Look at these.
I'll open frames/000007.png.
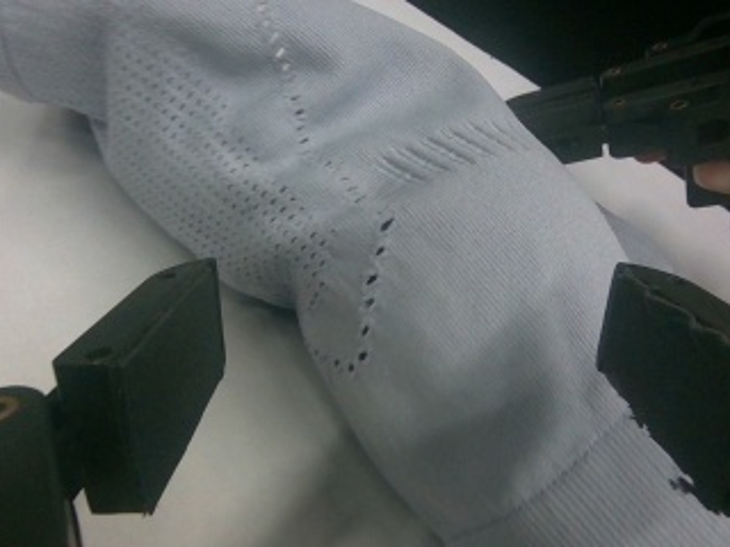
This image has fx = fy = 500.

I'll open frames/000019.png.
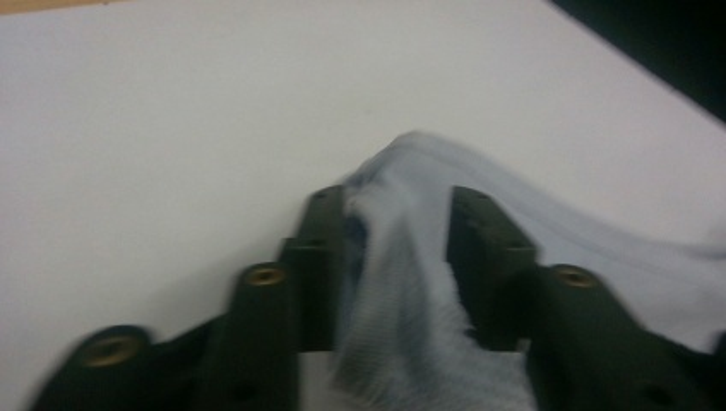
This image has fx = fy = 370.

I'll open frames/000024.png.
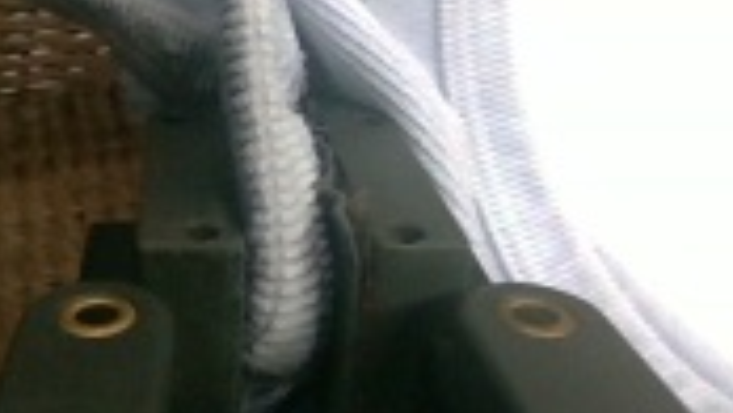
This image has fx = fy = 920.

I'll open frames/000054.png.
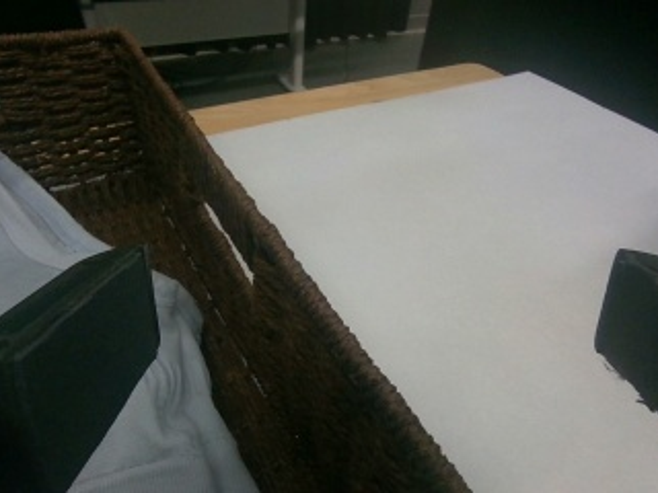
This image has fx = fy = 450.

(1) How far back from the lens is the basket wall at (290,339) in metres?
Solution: The depth of the basket wall at (290,339) is 0.168 meters.
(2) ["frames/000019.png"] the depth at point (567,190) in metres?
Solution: The estimated depth of point (567,190) from the camera is 0.239 meters.
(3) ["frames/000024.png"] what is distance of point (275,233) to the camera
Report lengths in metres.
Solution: Relative to the camera, point (275,233) sits at a depth of 0.087 meters.
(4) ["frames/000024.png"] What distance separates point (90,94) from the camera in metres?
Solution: The camera is separated from point (90,94) by 0.344 meters.
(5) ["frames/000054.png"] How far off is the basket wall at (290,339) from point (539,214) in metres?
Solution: Measured point to point, point (539,214) and the basket wall at (290,339) are 0.308 meters apart.
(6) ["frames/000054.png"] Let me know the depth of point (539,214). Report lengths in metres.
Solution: The depth at point (539,214) is 0.393 meters.
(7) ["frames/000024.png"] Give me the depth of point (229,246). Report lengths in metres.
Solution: The distance between the lens and point (229,246) is 0.080 meters.
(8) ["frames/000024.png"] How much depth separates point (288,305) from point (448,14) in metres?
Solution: Taking point (288,305) as the reference, point (448,14) is farther away by 0.043 meters.
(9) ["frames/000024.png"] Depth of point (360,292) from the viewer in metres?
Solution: Along the camera's viewing axis, point (360,292) is 0.084 meters out.
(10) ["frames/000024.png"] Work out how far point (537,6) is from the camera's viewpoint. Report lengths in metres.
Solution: Measured from the camera, point (537,6) is 0.508 meters away.
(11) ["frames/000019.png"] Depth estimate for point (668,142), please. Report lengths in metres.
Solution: The estimated depth of point (668,142) from the camera is 0.302 meters.
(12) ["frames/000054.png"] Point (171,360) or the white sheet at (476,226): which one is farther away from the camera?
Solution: Of point (171,360) and the white sheet at (476,226), the more distant from the viewpoint is the white sheet at (476,226).
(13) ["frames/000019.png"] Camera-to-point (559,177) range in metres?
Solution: From where the picture was taken, point (559,177) is about 0.245 meters away.
